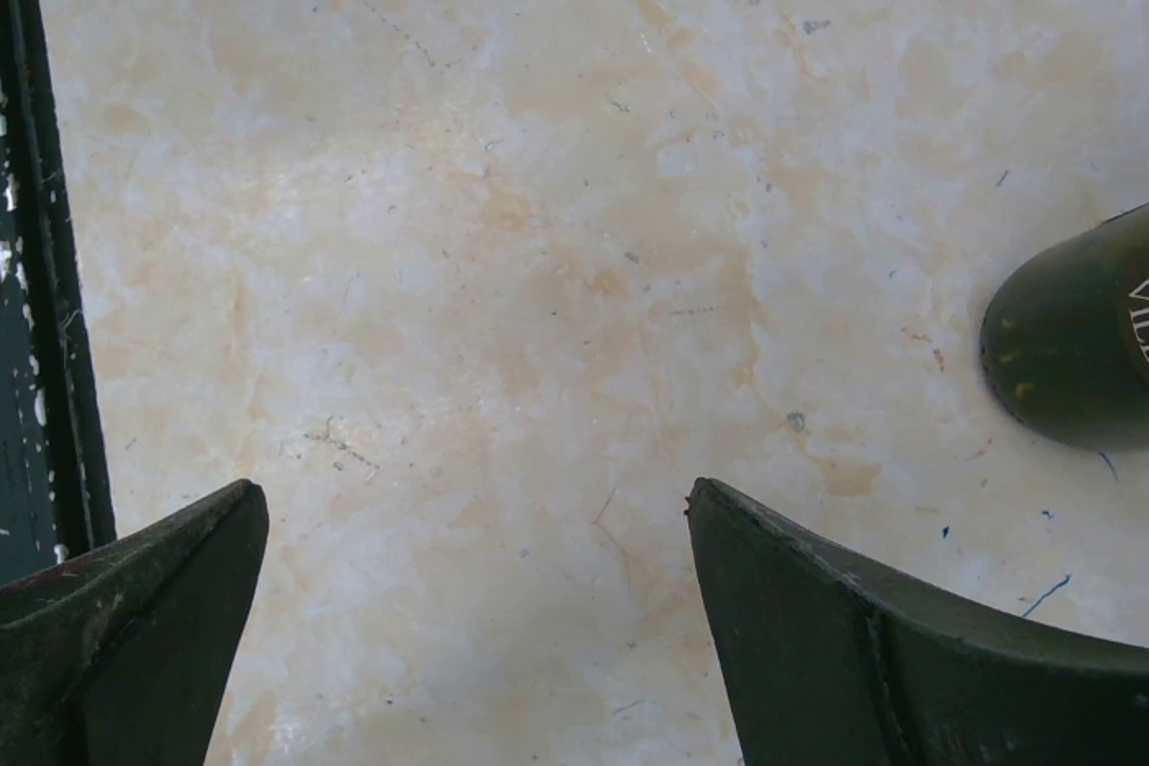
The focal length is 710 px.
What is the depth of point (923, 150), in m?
0.265
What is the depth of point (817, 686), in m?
0.092
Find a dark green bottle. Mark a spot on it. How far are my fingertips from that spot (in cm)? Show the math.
Where the fingertips would meet: pixel (476, 496), depth ≈ 14.9 cm
Dark green bottle: pixel (1085, 323), depth ≈ 19.8 cm
Forward = object depth - fingertip depth = 19.8 - 14.9 = 4.9 cm
Right of the fingertips ≈ 17.1 cm
Down from the fingertips ≈ -4.2 cm
Straight-line distance = √(forward² + right² + down²) = √(4.9² + 17.1² + (-4.2)²) = 18.3 cm
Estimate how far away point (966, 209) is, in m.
0.261
